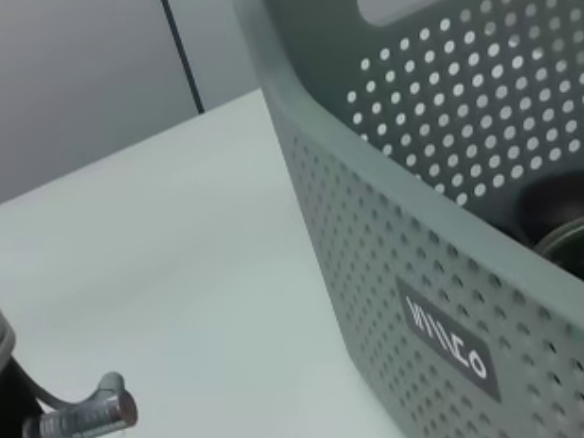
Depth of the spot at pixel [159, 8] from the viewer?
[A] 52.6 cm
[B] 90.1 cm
[B]
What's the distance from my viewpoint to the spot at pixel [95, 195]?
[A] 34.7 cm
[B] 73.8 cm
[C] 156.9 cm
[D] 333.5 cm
[B]
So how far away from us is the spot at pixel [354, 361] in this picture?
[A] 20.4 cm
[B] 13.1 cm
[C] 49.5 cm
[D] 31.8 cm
[C]
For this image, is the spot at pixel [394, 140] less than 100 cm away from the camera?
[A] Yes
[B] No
[A]
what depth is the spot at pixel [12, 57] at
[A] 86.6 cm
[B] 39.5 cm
[A]
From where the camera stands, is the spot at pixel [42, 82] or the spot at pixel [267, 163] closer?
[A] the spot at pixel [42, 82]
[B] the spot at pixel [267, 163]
[B]
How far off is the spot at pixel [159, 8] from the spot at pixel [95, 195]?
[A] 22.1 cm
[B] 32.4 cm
[A]
